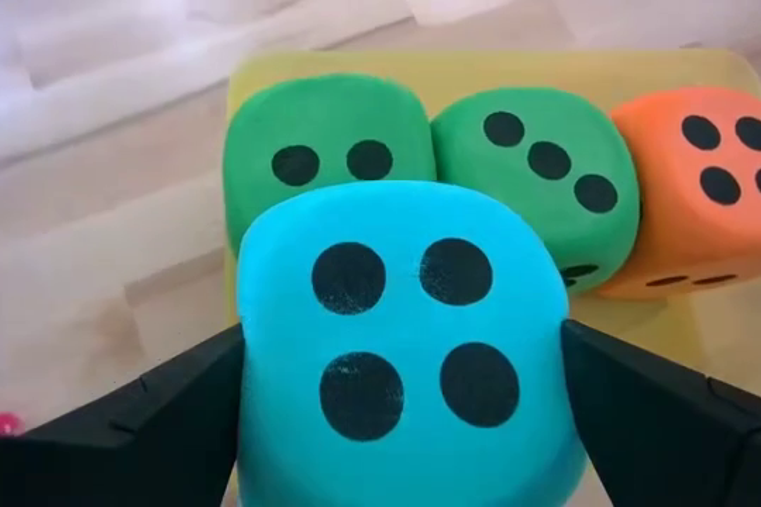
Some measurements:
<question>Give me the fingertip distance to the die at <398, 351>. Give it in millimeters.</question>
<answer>Close to 18mm.</answer>
